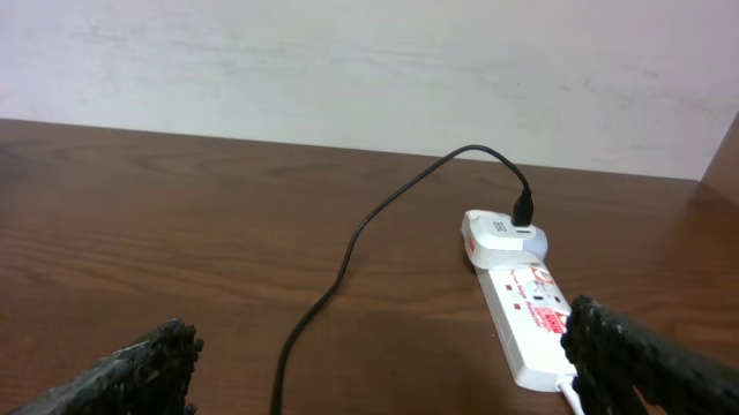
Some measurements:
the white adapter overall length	15.8 centimeters
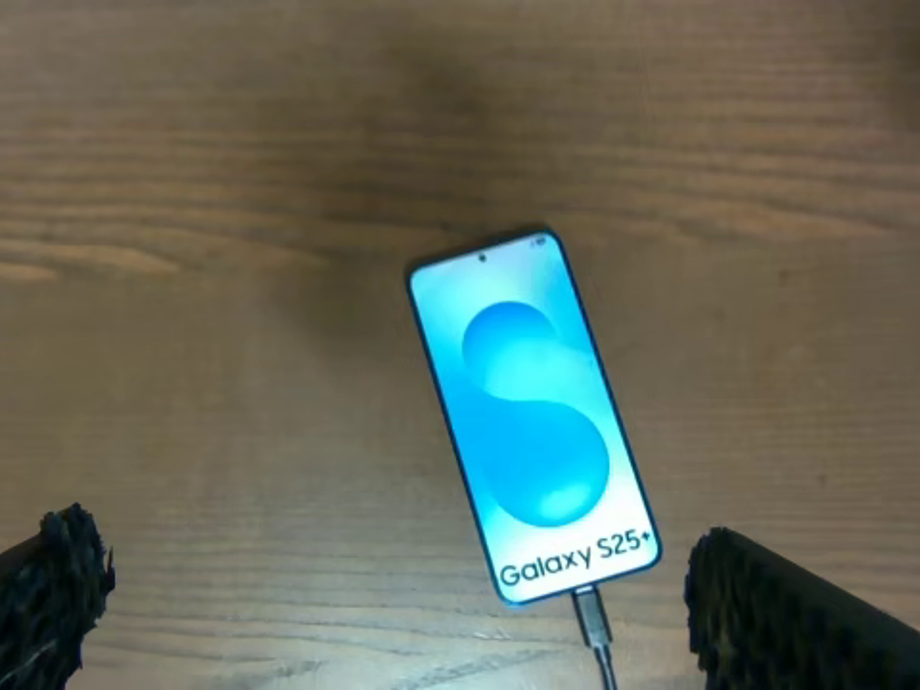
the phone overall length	15.6 centimeters
